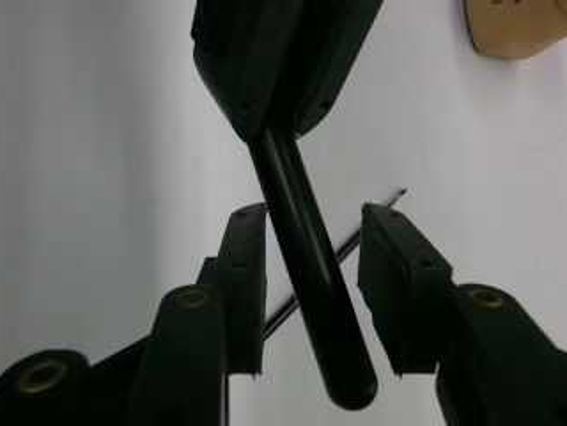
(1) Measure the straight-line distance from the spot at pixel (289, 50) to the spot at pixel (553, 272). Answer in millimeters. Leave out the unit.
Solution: 306
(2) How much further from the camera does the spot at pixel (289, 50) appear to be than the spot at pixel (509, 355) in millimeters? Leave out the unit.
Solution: 40
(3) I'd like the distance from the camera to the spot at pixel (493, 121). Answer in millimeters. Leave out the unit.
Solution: 289
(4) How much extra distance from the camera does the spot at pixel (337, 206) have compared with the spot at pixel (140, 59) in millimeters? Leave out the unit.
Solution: 39
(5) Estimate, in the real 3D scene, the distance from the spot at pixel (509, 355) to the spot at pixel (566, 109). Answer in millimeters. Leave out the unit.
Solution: 369
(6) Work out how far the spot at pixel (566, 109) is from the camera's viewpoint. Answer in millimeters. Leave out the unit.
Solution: 334
